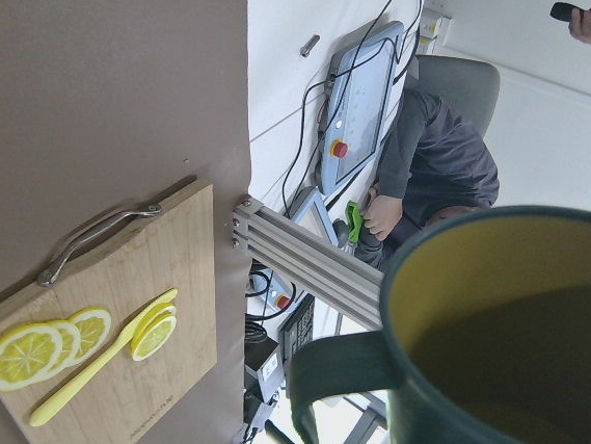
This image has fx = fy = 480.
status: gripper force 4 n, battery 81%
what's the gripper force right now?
4 n
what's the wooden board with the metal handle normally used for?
it's normally used for cutting or serving food on.
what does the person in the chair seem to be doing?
holding a green handheld device, maybe operating the robot
Depth to the surface at x=382, y=303, please.
approximately 12cm
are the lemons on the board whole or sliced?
sliced
From the camera's point of view, which is nearer: the surface at x=205, y=97 or the surface at x=366, y=184?
the surface at x=205, y=97
camera to the handle located at x=329, y=376 distance pls
approximately 11cm
Between the surface at x=462, y=36 and the surface at x=272, y=11, which is at greater depth?
the surface at x=462, y=36
